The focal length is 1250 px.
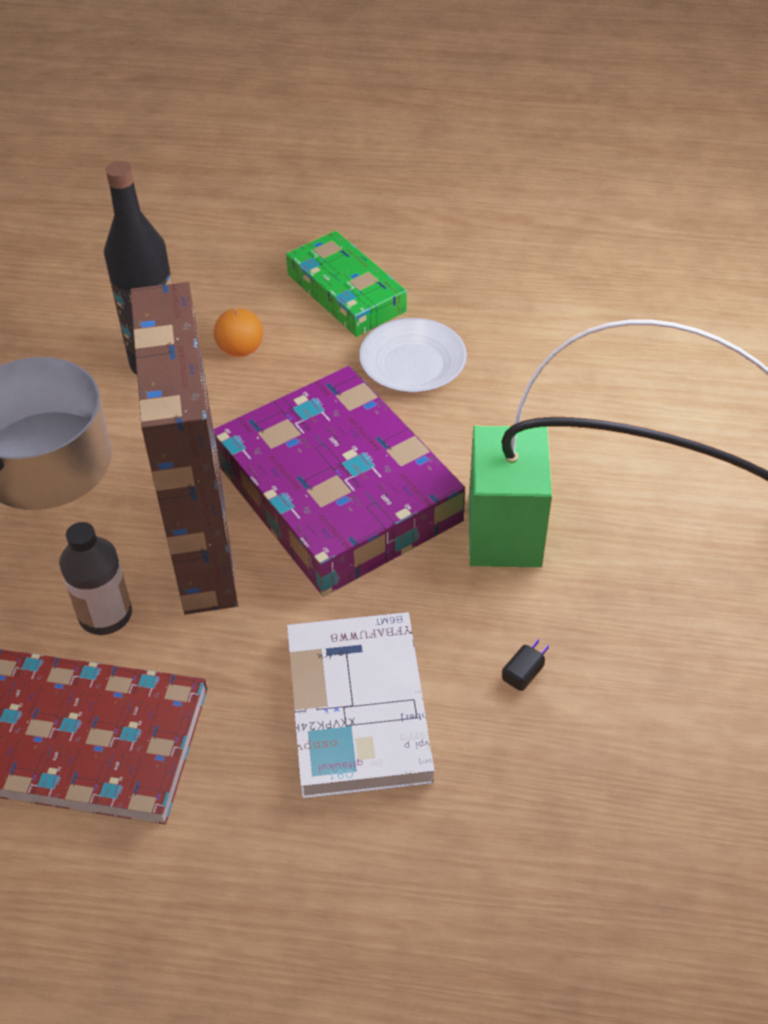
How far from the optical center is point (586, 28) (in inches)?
87.39

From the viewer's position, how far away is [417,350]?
168.3 cm

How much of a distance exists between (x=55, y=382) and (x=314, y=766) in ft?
2.059

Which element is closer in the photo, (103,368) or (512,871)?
(512,871)

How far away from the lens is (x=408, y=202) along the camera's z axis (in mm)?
1900

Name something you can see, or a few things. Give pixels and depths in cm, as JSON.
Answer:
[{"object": "book", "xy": [358, 706], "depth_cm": 130.2}]

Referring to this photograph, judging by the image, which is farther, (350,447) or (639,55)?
(639,55)

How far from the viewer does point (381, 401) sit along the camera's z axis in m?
1.537

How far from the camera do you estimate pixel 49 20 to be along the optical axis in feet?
7.408

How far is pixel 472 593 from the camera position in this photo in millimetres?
1428

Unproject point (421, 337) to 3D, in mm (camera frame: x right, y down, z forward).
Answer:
(51, -236, 1693)

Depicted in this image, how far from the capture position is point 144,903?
1.197m

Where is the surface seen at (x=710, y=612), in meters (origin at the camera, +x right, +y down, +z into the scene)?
(0.366, 0.113, 1.407)

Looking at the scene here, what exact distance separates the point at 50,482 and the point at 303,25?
45.34 inches

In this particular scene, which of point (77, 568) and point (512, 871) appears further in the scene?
point (77, 568)

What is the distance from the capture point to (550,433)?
5.208 ft

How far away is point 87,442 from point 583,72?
1.153 m

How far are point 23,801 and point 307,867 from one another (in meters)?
0.298
